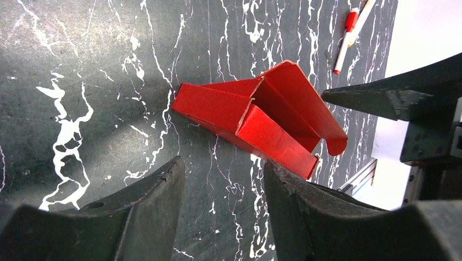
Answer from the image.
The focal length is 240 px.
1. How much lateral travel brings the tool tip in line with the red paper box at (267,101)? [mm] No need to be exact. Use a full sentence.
To be in line with the red paper box, the fingertips should slide 35 millimetres right.
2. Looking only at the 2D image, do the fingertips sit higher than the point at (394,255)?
Yes.
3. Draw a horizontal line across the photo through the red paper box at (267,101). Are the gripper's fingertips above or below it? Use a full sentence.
The gripper's fingertips appear below the red paper box at (267,101) in the photo.
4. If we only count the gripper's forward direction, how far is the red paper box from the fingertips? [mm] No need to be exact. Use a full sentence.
Along the tool axis, the red paper box sits beyond the tool tip by 57 millimetres.
